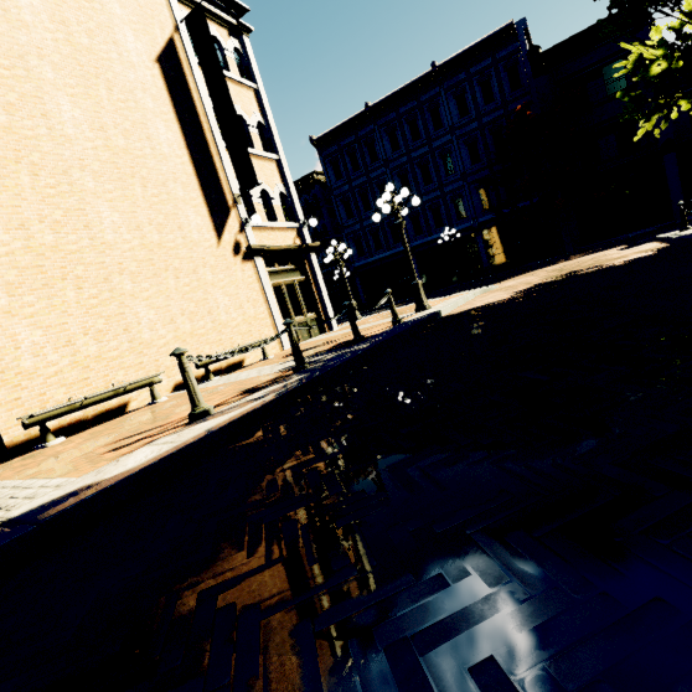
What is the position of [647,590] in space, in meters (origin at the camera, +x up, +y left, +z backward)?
(-0.64, -0.79, -0.98)

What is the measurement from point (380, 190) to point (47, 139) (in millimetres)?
23855

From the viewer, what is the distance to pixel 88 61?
9671 mm

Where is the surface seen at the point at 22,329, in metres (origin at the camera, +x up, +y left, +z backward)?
(0.30, 5.87, -7.57)

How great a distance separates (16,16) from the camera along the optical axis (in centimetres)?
861

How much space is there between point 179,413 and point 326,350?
3.52 meters

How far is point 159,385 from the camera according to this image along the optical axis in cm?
943

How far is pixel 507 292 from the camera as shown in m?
10.9

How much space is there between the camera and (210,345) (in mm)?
10785

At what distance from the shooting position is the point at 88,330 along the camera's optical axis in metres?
8.45

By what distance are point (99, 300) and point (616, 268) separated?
11222 mm

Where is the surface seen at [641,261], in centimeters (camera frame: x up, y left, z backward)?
(187, -652, -844)

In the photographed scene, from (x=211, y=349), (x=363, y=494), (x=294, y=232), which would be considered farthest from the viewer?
(x=294, y=232)

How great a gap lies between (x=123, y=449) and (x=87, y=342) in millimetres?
4931

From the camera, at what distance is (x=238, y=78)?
13.9 metres

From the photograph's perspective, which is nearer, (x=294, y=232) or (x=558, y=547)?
(x=558, y=547)

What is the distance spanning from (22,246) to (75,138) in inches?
114

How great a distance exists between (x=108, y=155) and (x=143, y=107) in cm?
203

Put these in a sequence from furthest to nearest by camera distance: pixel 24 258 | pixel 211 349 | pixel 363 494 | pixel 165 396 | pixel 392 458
1. pixel 211 349
2. pixel 165 396
3. pixel 24 258
4. pixel 392 458
5. pixel 363 494

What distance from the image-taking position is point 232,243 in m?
12.2

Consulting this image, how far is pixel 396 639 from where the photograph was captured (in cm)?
109

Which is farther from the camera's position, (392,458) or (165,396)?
(165,396)

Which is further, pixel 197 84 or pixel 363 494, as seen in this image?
pixel 197 84
